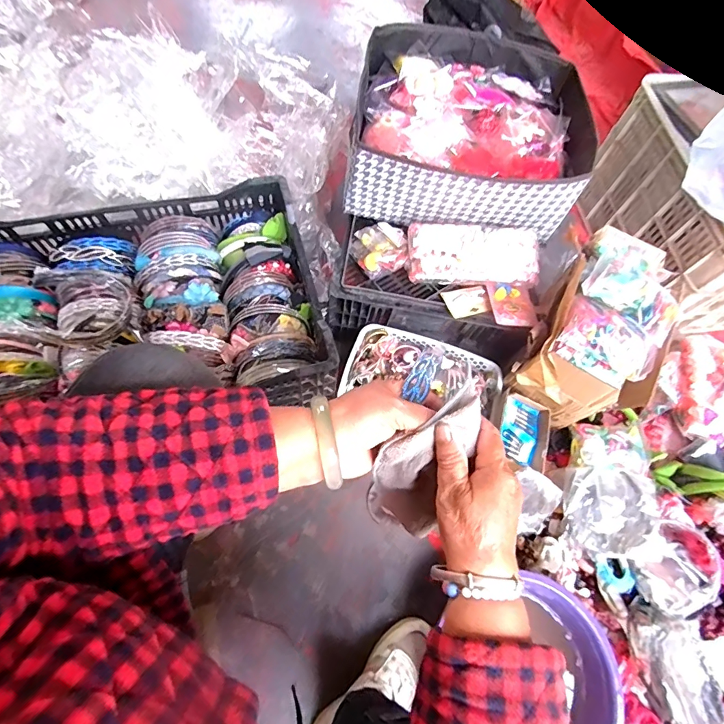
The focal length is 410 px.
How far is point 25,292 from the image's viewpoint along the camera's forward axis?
2.322 feet

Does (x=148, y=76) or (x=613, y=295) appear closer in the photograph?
(x=613, y=295)

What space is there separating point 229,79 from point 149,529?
1016 mm

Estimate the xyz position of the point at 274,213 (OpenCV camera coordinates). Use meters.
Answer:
(-0.171, -0.291, 0.810)

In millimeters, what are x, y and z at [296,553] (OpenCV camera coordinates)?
(-117, 342, 742)

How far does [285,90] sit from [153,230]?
53.4 cm

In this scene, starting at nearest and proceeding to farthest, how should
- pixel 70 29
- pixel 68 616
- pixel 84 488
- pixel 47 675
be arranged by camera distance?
1. pixel 47 675
2. pixel 68 616
3. pixel 84 488
4. pixel 70 29

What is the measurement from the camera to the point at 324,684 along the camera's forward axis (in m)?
0.668

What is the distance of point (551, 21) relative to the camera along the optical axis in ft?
5.051

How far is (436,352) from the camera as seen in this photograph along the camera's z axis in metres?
0.826

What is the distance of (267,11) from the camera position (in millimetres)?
1391

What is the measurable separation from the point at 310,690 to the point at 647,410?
845mm

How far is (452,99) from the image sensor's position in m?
0.738

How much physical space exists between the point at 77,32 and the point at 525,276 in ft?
4.790

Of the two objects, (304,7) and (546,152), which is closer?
(546,152)

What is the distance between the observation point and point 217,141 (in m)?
0.974

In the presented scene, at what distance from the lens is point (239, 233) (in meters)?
0.791

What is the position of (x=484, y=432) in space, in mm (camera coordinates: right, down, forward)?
(98, 56, 330)

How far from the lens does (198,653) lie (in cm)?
25.6

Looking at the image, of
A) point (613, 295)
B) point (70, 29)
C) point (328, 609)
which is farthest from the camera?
point (70, 29)

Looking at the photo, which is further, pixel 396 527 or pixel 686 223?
pixel 686 223

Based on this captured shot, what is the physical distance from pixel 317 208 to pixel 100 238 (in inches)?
19.17

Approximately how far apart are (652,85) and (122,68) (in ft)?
3.681
